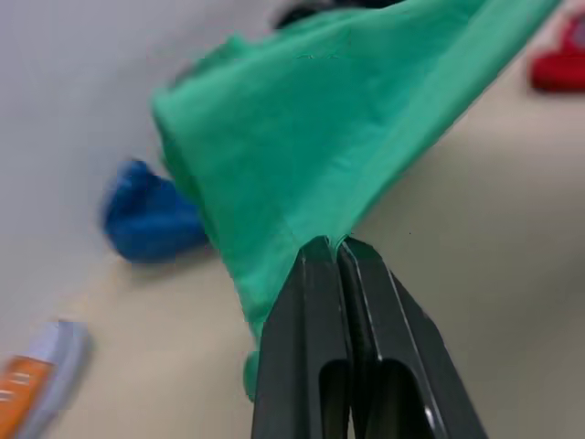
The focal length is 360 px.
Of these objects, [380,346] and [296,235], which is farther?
[296,235]

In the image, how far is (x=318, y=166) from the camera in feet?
0.42

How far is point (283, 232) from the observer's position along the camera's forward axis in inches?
4.77

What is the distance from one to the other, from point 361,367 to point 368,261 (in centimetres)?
2.3

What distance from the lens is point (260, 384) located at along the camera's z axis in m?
0.06

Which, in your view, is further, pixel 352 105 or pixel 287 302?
pixel 352 105

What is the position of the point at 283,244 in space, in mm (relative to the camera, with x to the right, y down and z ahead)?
(-3, 9, 119)

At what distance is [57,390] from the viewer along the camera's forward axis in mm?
354

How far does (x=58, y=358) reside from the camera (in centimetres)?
37.2

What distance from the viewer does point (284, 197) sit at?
12.8 cm

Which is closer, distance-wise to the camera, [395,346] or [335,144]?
[395,346]

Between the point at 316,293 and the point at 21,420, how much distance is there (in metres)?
0.41

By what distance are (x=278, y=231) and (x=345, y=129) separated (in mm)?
46

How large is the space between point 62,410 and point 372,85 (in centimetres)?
41.7

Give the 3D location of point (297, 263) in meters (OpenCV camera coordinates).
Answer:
(0.001, 0.009, 0.075)

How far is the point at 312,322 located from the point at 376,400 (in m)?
0.02

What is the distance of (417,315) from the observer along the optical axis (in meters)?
0.07

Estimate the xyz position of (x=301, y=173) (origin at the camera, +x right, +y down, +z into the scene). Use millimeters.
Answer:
(3, -16, 130)

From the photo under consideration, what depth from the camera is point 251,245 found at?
12.5 cm

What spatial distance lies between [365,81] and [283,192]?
53 mm

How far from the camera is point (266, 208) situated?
12.8 centimetres
